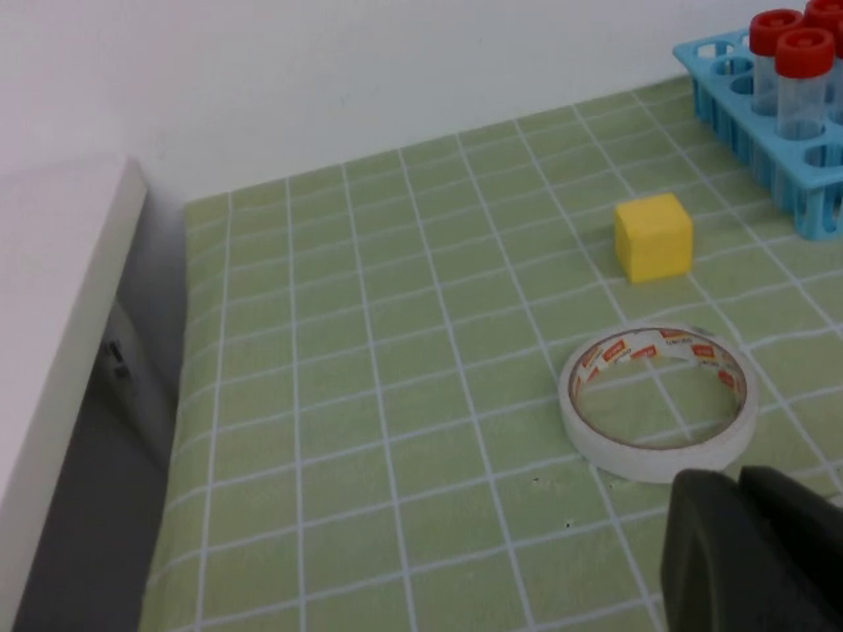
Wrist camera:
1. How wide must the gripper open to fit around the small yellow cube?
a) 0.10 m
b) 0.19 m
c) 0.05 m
c)
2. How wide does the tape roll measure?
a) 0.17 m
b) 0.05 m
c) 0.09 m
c)
